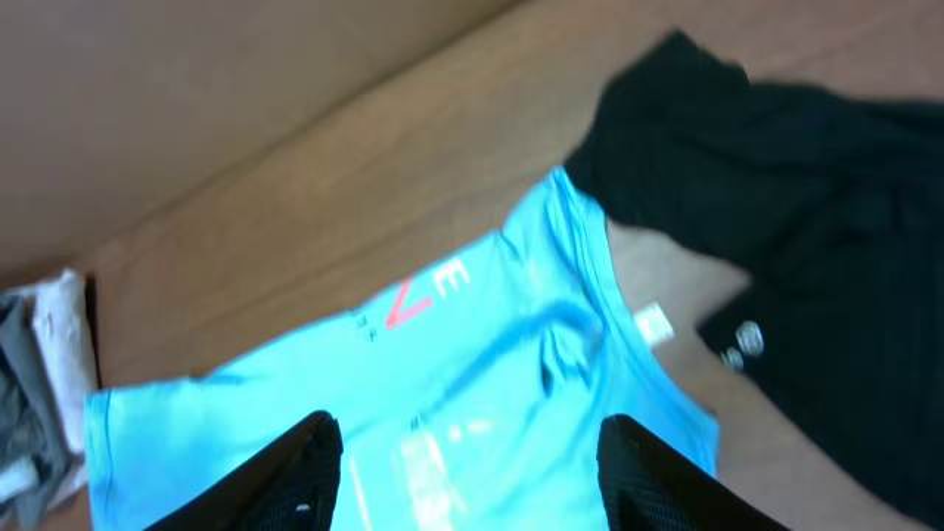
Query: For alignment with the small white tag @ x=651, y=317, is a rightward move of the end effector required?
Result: yes
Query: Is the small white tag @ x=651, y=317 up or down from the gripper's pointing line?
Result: down
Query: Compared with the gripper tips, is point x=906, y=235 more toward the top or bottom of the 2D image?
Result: top
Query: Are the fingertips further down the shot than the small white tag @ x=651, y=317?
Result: yes
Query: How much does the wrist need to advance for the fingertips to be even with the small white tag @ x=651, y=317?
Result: 10.8 inches
